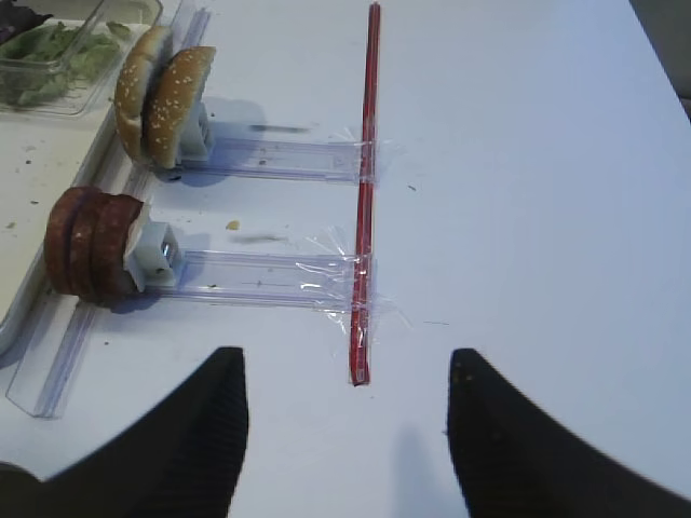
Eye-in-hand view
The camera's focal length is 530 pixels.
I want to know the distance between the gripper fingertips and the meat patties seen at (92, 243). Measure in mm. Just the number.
213

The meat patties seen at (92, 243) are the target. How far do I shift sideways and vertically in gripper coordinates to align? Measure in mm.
136 to the left, 36 down

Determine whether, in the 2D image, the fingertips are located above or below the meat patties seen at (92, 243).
below

